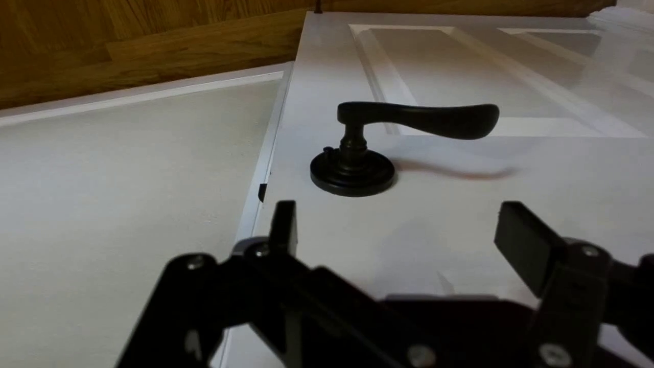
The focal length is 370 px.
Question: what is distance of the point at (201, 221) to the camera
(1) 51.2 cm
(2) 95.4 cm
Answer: 1

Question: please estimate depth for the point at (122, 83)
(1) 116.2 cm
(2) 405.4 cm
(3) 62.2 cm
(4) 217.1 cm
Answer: 1

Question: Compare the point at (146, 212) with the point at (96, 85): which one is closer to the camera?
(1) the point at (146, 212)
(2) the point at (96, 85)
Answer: 1

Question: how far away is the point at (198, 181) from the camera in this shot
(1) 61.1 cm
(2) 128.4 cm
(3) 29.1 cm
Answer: 1

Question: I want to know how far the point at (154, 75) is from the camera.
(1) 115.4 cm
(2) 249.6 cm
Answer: 1

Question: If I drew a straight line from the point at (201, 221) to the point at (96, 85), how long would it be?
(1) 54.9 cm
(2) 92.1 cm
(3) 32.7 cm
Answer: 2

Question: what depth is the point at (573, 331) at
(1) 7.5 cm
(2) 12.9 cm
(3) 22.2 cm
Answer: 1

